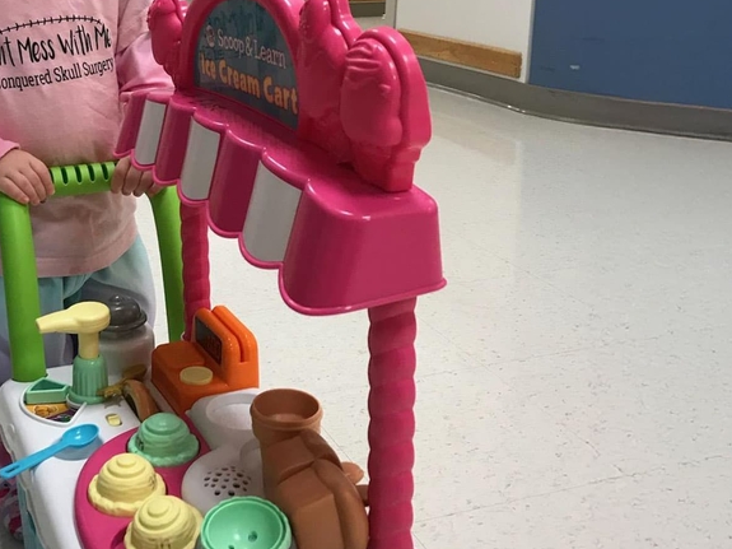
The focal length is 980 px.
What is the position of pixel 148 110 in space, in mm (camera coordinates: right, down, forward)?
(-187, -141, 820)

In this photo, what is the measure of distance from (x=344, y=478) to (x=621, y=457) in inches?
31.5

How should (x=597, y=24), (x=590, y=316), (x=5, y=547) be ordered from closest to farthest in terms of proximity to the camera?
(x=5, y=547)
(x=590, y=316)
(x=597, y=24)

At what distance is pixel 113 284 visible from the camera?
1.11m

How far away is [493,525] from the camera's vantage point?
1.22m

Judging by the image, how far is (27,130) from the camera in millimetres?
970

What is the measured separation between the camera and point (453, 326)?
69.3 inches

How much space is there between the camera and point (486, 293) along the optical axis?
1.92m

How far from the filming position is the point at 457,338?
1715mm

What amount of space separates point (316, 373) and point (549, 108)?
93.1 inches

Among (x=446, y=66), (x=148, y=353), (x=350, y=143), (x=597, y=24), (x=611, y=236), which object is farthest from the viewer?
(x=446, y=66)

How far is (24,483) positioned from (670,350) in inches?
47.5

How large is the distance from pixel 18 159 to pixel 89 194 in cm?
13

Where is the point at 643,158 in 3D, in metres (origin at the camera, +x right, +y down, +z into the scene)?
(0.81, -0.35, 3.07)

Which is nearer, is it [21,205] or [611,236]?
[21,205]

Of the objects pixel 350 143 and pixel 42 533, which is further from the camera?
pixel 42 533

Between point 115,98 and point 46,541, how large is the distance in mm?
494

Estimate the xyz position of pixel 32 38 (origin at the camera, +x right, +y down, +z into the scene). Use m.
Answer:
(-0.34, -0.24, 0.95)

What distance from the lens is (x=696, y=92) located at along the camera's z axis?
11.1 ft

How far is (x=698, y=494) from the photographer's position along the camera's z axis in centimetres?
131

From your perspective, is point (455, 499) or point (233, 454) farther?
point (455, 499)

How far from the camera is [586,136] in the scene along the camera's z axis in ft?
11.0

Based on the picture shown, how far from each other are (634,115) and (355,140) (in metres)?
3.08
